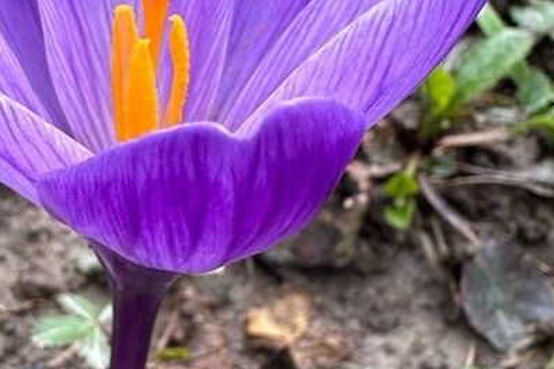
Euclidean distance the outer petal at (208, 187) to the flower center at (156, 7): 4.1 centimetres
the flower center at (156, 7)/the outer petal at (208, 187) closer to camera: the outer petal
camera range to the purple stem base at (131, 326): 20.6 centimetres
